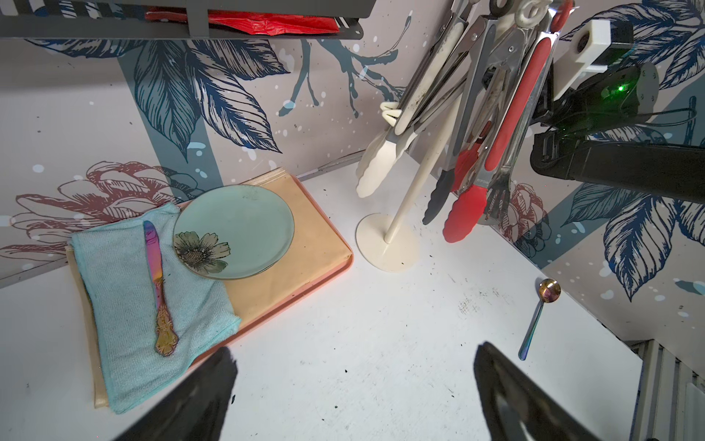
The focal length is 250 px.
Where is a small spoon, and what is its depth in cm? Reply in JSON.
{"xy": [549, 288], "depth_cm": 53.0}
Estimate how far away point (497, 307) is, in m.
0.494
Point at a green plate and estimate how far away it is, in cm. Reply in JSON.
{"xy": [233, 228], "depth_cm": 45.6}
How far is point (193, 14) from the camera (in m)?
0.195
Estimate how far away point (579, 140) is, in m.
0.375
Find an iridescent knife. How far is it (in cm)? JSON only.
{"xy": [167, 339], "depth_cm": 33.2}
